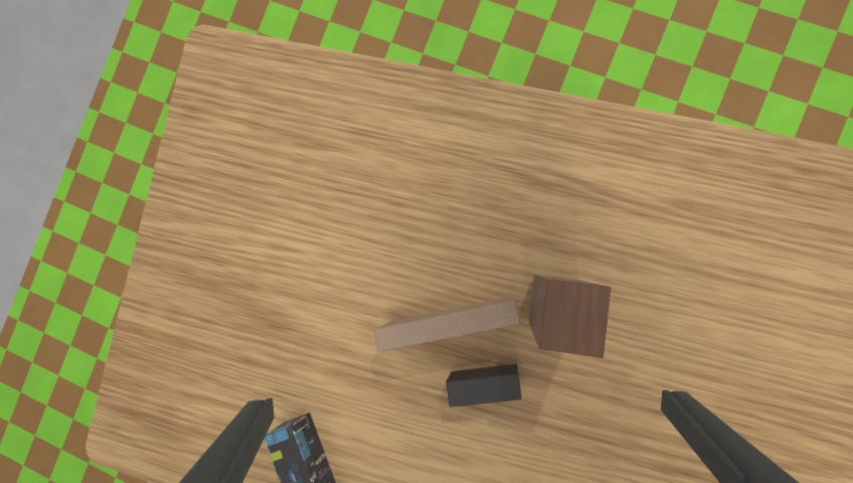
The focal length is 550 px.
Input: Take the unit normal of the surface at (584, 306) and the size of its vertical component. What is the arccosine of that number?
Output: 0°.
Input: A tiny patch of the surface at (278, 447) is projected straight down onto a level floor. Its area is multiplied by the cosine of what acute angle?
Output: 0°.
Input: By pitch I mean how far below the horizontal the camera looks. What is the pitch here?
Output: 81°.
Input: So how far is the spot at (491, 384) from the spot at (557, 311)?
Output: 5 in.
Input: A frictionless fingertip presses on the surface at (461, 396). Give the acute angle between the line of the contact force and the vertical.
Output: 0°.
